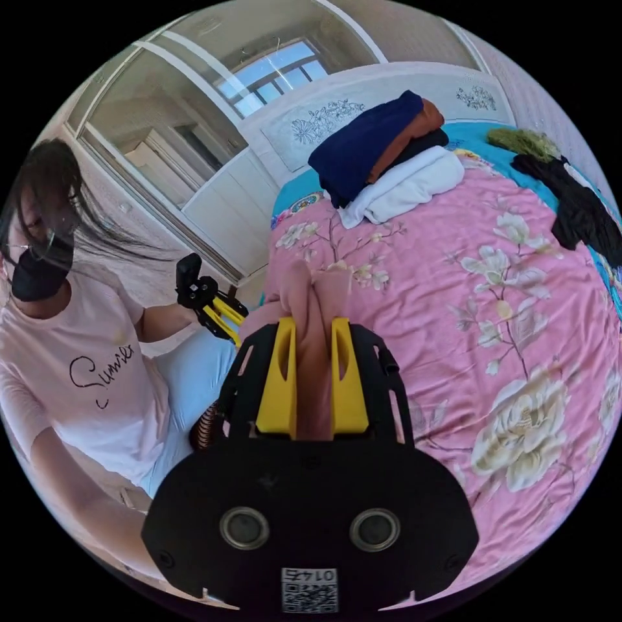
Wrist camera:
Camera distance of point [368, 427]?
(A) 117 millimeters
(B) 59 millimeters
B
Estimate the distance that separates point [194, 191] and point [403, 198].
(A) 1375 millimeters
(B) 2437 millimeters
B
What's the range from the camera to point [252, 229]?
(A) 1324 millimeters
(B) 753 millimeters
(C) 2327 millimeters
(D) 428 millimeters
A
quick q: point [194, 191] farther from cam than point [432, 224]?
(A) No
(B) Yes
B
